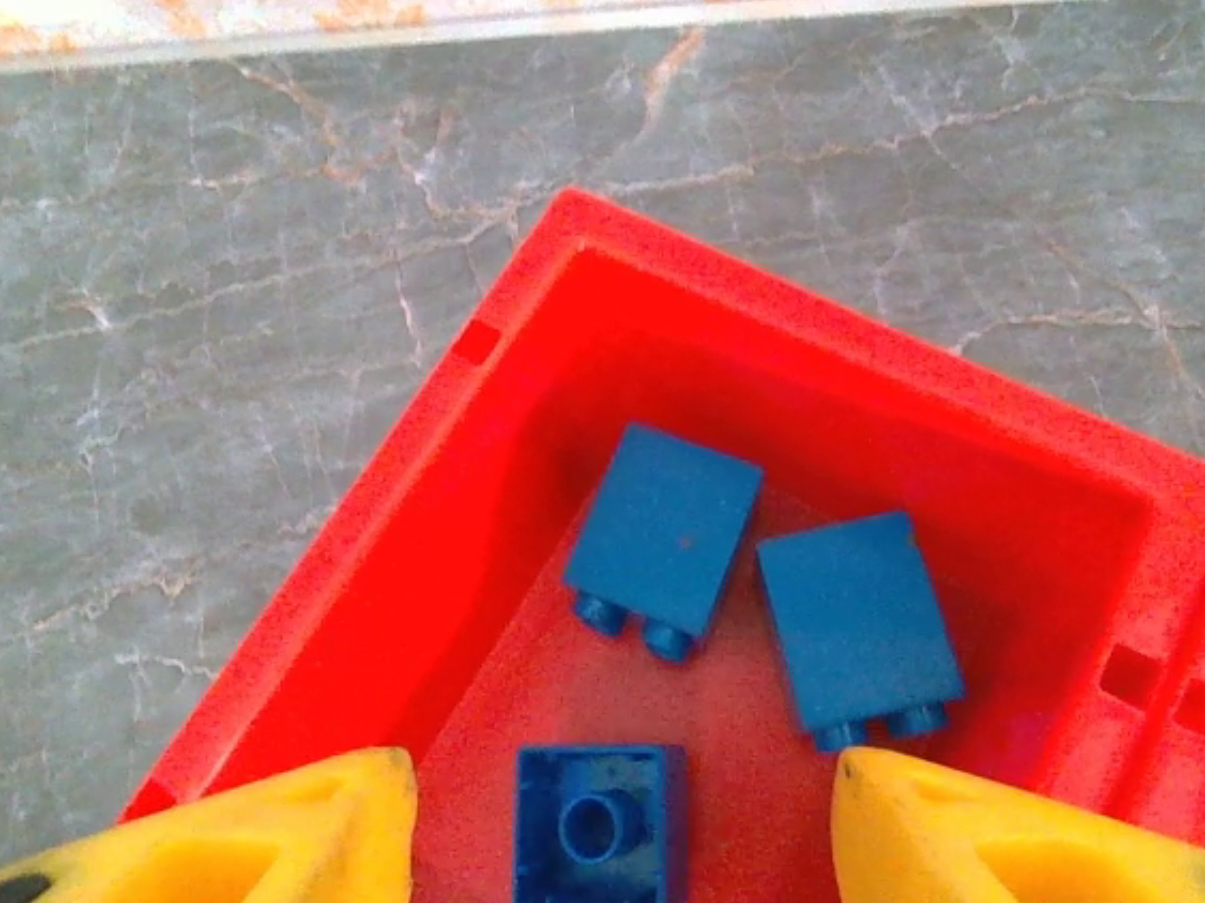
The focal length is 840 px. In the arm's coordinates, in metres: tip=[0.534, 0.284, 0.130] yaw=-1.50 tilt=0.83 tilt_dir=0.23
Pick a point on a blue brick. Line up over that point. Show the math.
Blue brick: at (668, 514)
Going straight down, the gripper lands at: (699, 791)
Offset right in the picture ≈ -0.002 m
Offset up in the picture ≈ 0.054 m
Picture right, in the arm's axes = (cos(yaw), sin(yaw)) = (cos(-1.50), sin(-1.50)) = (0.071, -0.997)
Picture up, in the arm's axes = (-sin(yaw), cos(yaw)) = (0.997, 0.071)
Move = offset right × picture right + offset up × picture up = -0.002 × (0.071, -0.997) + 0.054 × (0.997, 0.071) = (0.054, 0.006) m
Goal = tip + move = (0.534, 0.284) + (0.054, 0.006) = (0.588, 0.290) m
Distance to move = √(0.054² + 0.006²) = 0.054 m
Lined up to begin with (within 0.02 m)? 0.054 ≥ 0.02, so no
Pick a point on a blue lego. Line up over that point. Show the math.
Blue lego: at (602, 812)
Going straight down, the gripper lands at: (699, 791)
Offset right in the picture ≈ -0.018 m
Offset up in the picture ≈ -0.005 m
Picture right, in the arm's axes = (cos(yaw), sin(yaw)) = (cos(-1.50), sin(-1.50)) = (0.071, -0.997)
Picture up, in the arm's axes = (-sin(yaw), cos(yaw)) = (0.997, 0.071)
Move = offset right × picture right + offset up × picture up = -0.018 × (0.071, -0.997) + (-0.005) × (0.997, 0.071) = (-0.006, 0.018) m
Goal = tip + move = (0.534, 0.284) + (-0.006, 0.018) = (0.528, 0.302) m
Distance to move = √((-0.006)² + 0.018²) = 0.019 m
Lined up to begin with (within 0.02 m)? 0.019 < 0.02, so yes
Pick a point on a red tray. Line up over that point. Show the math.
Red tray: at (422, 630)
Going straight down, the gripper lands at: (699, 791)
Offset right in the picture ≈ -0.051 m
Offset up in the picture ≈ 0.030 m
Picture right, in the arm's axes = (cos(yaw), sin(yaw)) = (cos(-1.50), sin(-1.50)) = (0.071, -0.997)
Picture up, in the arm's axes = (-sin(yaw), cos(yaw)) = (0.997, 0.071)
Move = offset right × picture right + offset up × picture up = -0.051 × (0.071, -0.997) + 0.030 × (0.997, 0.071) = (0.026, 0.053) m
Goal = tip + move = (0.534, 0.284) + (0.026, 0.053) = (0.560, 0.337) m
Distance to move = √(0.026² + 0.053²) = 0.059 m
Lined up to begin with (within 0.02 m)? 0.059 ≥ 0.02, so no
